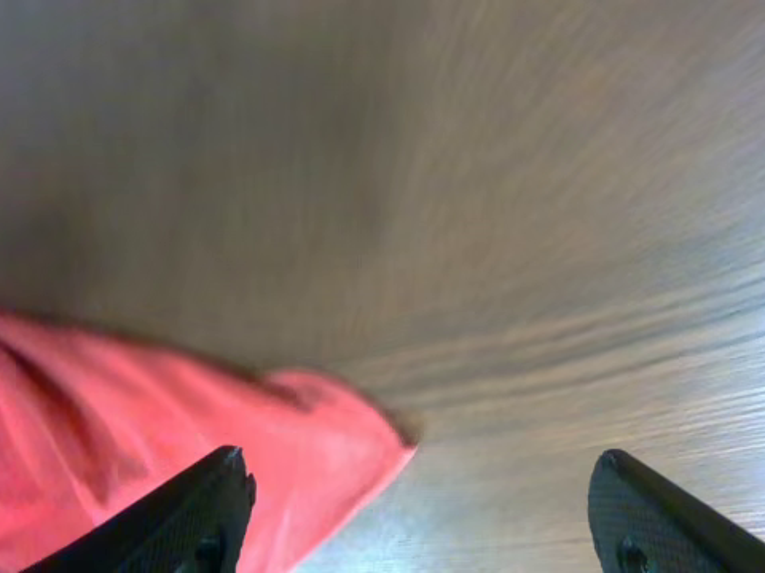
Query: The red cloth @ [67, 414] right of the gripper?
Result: No.
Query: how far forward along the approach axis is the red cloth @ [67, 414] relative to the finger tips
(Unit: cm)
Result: 17.3cm.
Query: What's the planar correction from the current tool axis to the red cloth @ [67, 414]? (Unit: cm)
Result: Left by 21.1cm and down by 12.6cm.
